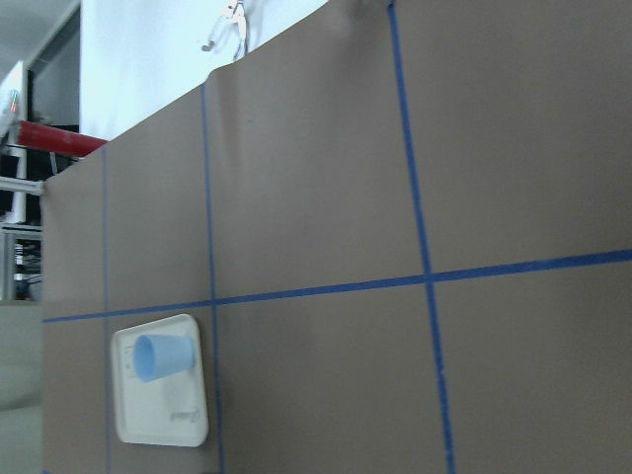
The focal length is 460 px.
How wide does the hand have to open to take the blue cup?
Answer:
Roughly 0.066 m
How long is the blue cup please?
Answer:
Roughly 0.101 m
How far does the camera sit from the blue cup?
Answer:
Roughly 0.728 m
